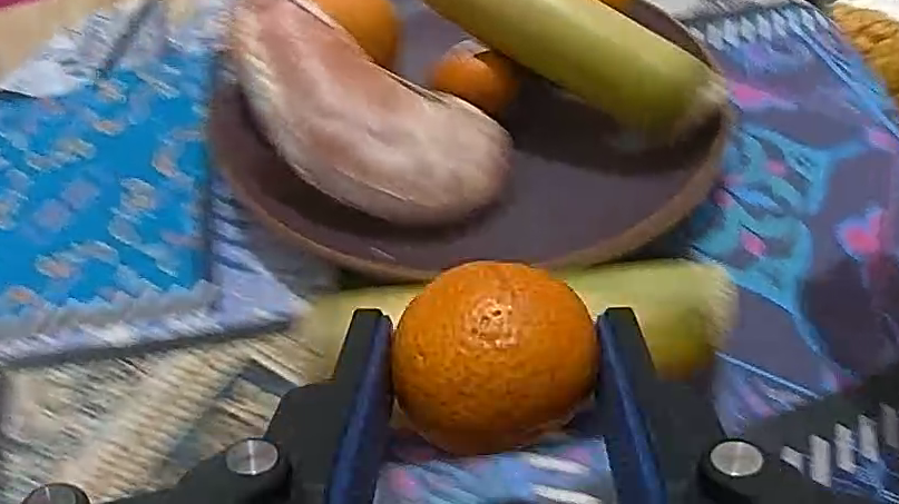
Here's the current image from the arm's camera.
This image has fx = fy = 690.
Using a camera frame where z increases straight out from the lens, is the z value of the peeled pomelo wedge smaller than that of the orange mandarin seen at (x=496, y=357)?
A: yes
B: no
B
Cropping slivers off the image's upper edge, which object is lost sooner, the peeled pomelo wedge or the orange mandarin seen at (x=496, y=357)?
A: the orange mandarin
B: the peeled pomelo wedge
B
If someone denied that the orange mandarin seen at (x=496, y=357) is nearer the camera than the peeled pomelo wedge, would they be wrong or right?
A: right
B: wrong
B
